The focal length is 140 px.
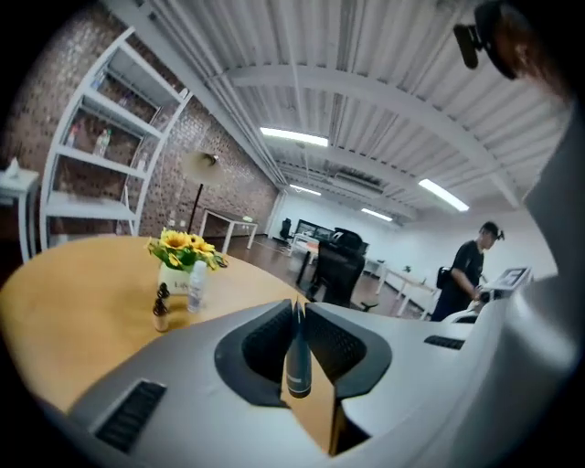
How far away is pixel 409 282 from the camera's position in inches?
83.13

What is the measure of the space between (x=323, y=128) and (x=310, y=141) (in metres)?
0.767

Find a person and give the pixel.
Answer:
(466,273)

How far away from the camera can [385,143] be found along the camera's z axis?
2.025 m

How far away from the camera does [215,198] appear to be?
109.98 inches

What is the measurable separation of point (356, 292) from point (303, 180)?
422.7 centimetres

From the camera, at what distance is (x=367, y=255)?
5.190 meters

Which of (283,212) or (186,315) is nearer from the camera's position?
(186,315)

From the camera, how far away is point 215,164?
0.411 m

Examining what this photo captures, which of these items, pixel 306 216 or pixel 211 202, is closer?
pixel 211 202

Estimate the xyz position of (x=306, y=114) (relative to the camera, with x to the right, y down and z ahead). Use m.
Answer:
(0.203, -2.125, 2.091)

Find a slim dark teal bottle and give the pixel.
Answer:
(298, 353)

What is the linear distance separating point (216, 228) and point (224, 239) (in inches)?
18.32

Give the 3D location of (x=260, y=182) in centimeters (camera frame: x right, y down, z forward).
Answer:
(-119.8, -166.3, 455.8)

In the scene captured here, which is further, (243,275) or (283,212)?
(283,212)

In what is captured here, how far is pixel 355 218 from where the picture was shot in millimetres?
5231

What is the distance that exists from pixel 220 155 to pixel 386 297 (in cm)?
530.1

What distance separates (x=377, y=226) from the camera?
508.1cm

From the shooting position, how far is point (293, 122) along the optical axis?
2.421 metres
